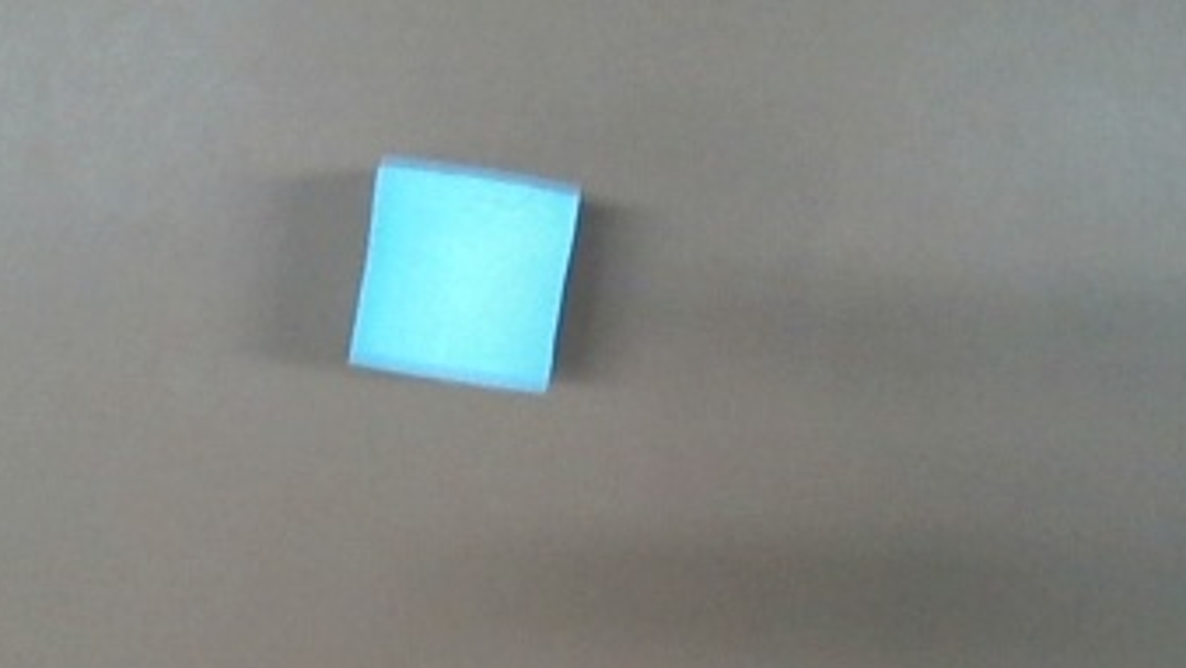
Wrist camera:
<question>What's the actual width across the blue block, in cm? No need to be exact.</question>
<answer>The blue block has a width of 6 cm.</answer>
